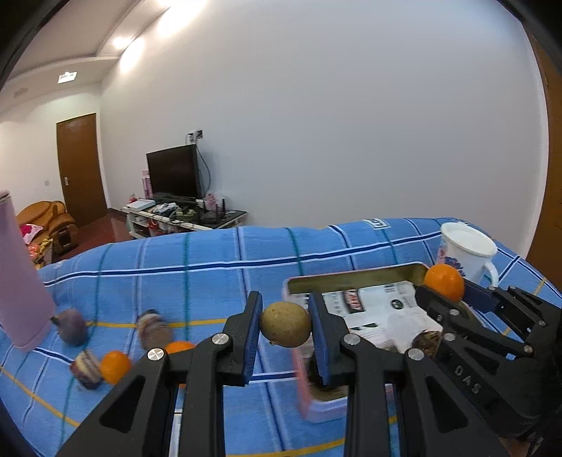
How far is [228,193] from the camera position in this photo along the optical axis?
1621 millimetres

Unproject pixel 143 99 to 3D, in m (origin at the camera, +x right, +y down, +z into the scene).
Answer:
(-1.624, -1.653, 1.695)

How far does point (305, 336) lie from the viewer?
0.100m

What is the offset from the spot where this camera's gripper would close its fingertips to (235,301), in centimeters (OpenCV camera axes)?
(-6.0, 3.9, 13.1)

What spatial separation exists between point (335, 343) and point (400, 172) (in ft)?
3.912

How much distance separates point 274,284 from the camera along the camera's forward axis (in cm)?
27.8

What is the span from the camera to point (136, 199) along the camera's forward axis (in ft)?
6.532

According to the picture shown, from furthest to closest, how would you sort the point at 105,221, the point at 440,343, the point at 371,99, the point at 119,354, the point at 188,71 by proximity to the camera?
the point at 105,221
the point at 188,71
the point at 371,99
the point at 119,354
the point at 440,343

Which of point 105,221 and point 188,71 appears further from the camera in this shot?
point 105,221

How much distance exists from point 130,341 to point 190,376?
0.220m

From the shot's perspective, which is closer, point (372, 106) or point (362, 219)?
point (372, 106)

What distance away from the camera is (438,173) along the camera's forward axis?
0.898 meters

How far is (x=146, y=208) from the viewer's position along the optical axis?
181.6 cm

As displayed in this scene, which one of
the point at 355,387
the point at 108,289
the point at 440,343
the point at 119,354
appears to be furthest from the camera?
the point at 108,289

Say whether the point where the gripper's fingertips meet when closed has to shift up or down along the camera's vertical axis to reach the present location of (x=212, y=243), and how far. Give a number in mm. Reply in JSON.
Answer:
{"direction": "up", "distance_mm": 34}

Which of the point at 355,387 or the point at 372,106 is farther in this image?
the point at 372,106

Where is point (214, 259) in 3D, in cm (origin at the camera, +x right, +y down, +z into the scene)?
(-9.4, 2.3, 28.3)

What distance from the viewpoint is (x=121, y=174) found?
2497 millimetres

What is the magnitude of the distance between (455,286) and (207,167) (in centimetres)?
179.6

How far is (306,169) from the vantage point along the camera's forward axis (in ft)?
4.147

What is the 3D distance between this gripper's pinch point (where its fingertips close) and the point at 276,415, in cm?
10.9

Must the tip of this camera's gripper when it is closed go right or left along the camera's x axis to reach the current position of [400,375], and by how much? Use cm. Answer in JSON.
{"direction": "right", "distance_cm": 4.4}

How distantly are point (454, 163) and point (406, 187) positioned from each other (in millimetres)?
330

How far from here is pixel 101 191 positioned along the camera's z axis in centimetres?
296.5

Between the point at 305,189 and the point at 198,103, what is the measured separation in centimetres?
116.6

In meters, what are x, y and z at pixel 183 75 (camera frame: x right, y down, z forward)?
(-0.901, -1.499, 1.356)

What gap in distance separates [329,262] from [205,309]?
17.7 centimetres
